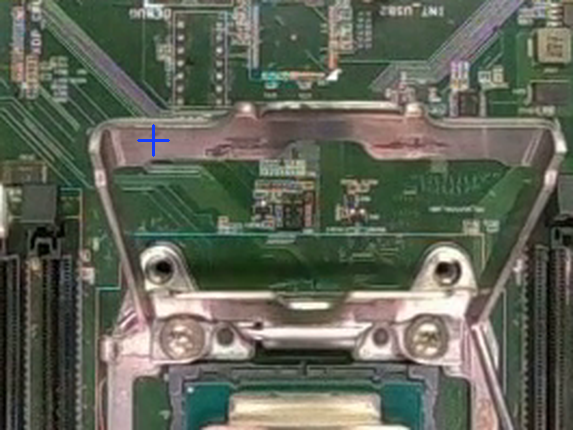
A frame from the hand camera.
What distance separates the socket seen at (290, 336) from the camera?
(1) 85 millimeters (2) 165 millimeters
2
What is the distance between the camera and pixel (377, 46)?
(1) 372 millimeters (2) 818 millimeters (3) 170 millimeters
3
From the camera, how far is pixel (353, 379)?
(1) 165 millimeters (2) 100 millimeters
1
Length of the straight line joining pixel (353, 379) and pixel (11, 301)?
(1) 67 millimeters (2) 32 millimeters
1
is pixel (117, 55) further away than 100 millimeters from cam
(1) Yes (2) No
1
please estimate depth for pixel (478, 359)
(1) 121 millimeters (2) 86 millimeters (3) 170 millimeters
3
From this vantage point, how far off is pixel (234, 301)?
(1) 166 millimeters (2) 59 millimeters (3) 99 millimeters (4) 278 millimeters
1
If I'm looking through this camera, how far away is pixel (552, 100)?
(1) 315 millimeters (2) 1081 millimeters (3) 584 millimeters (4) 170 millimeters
4
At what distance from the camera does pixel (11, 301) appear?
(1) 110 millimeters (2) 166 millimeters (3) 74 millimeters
2
